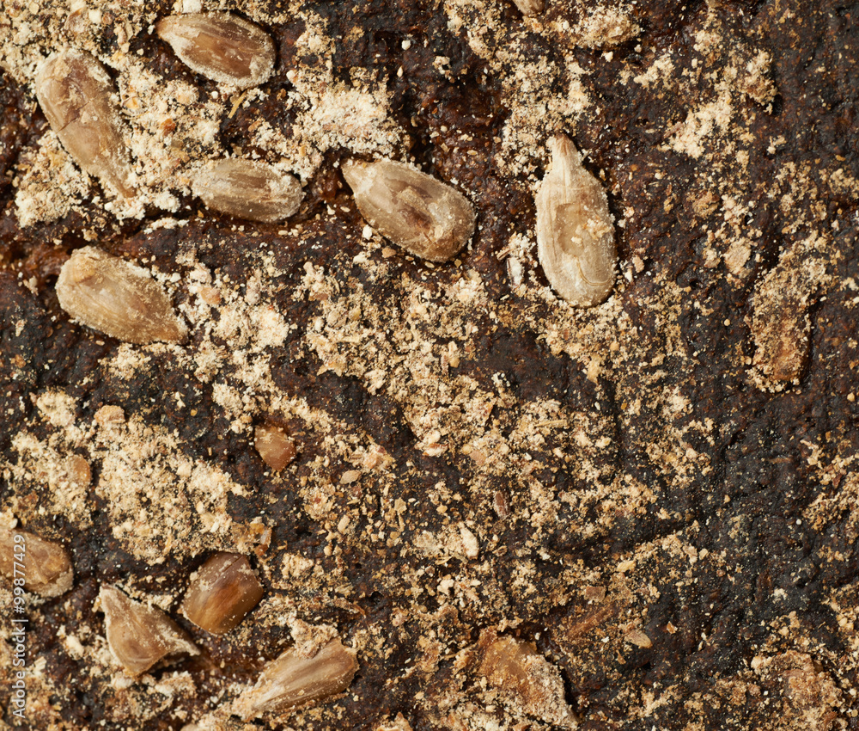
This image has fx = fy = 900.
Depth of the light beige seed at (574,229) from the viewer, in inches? 2.5 in.
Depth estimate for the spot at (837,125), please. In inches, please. 2.4 in.
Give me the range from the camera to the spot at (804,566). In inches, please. 2.5 in.
